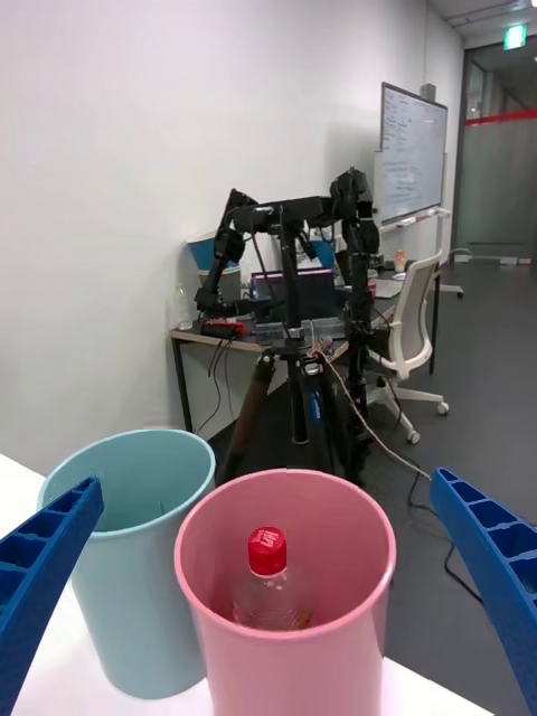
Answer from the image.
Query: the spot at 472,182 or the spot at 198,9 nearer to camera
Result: The spot at 198,9
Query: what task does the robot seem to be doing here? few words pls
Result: Putting a bottle into a bin
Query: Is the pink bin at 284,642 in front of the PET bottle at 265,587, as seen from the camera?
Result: Yes
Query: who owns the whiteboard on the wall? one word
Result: Unknown
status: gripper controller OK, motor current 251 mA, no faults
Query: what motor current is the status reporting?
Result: The motor current is 251 mA.
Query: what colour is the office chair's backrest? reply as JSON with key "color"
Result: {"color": "white"}
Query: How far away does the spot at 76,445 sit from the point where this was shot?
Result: 1.70 metres
